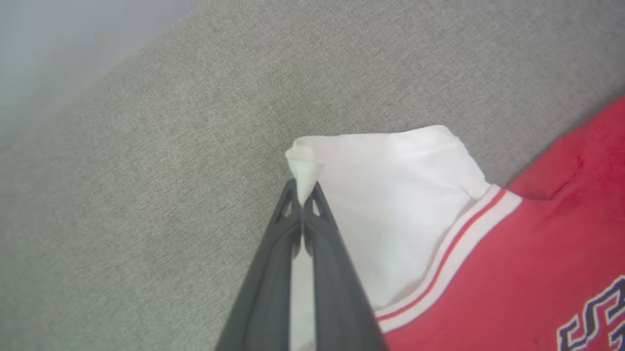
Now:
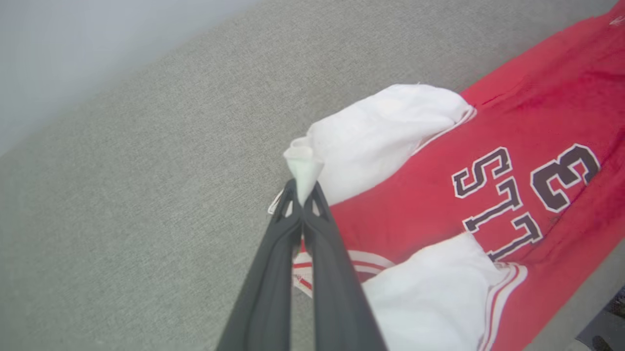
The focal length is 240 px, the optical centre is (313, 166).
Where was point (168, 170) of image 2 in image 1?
[135, 315]
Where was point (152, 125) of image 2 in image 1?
[98, 231]
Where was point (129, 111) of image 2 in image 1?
[60, 201]
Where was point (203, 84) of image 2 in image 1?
[170, 157]
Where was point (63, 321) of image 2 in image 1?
out of view
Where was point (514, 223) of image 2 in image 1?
out of view
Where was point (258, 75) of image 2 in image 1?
[260, 145]
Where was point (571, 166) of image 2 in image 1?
out of view
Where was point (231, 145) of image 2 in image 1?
[228, 278]
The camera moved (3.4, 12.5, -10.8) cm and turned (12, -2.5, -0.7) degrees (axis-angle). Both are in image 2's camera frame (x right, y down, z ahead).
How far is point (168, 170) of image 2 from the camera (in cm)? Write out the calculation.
In image 1: (135, 315)
Lens distortion: too large to triangulate
Depth ≈ 24.2 cm
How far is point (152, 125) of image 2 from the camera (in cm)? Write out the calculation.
In image 1: (98, 231)
Lens distortion: too large to triangulate
Depth ≈ 26.5 cm
